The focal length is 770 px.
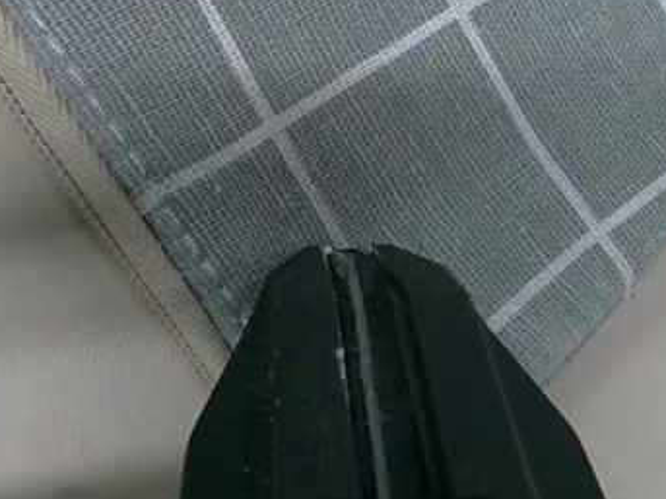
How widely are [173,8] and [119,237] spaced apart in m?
0.029

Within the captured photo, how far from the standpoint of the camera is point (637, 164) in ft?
0.389

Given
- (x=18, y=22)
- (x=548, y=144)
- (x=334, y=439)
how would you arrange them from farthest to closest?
(x=548, y=144) → (x=18, y=22) → (x=334, y=439)

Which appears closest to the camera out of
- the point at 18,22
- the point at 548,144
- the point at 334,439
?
the point at 334,439

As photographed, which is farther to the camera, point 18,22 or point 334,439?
point 18,22

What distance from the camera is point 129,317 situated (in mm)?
96

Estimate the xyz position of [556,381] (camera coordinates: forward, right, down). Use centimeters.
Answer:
(12.2, 3.4, 2.0)

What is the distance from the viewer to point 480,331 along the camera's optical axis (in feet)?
0.247

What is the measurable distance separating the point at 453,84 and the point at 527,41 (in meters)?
0.015

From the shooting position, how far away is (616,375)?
0.417 ft

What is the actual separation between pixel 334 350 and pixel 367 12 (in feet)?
0.175

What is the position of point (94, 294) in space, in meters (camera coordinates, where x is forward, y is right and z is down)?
(0.096, -0.030, 0.006)

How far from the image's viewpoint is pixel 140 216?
90 mm

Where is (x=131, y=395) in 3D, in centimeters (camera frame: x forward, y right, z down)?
(9.6, -2.5, 1.8)

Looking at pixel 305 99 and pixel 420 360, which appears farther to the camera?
pixel 305 99

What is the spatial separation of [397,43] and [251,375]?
5.5 cm

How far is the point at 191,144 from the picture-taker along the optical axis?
0.092 meters

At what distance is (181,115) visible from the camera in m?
0.092

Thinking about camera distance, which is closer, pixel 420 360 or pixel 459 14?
pixel 420 360

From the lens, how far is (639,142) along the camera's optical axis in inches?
4.69

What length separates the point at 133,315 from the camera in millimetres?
96

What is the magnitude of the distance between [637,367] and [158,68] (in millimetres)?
90
